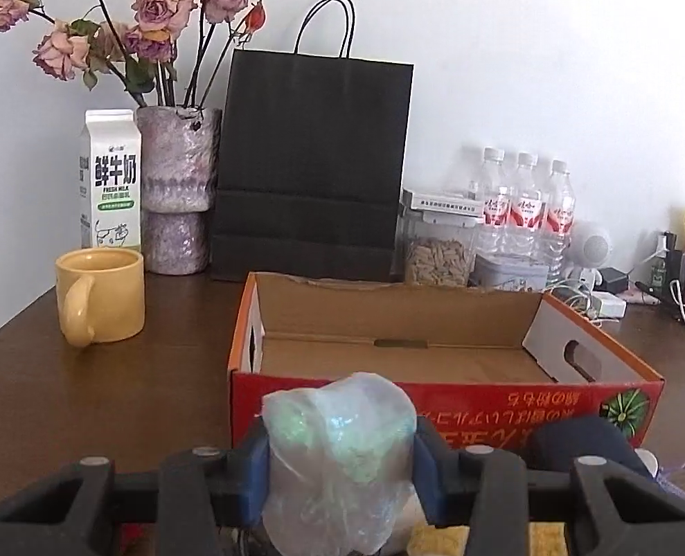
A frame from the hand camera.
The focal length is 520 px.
Compute the depth of the yellow mug at (99,297) in camera coordinates. Answer in cm. A rough figure will do. Just the number.
=> 46
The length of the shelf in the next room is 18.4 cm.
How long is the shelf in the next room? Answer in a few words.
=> 18.4 cm
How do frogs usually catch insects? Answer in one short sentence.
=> Frogs usually catch insects by flicking out their sticky tongues.
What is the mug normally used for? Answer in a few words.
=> Drinking hot or cold drinks
Under 20 centimetres from the camera, the open red cardboard box at (445,408)?
=> no
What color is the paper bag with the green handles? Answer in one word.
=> Black
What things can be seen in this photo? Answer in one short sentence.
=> There is a mug, a milk carton, a vase of flowers, a paper bag, an open cardboard box, water bottles and a clear bag held in a gripper.
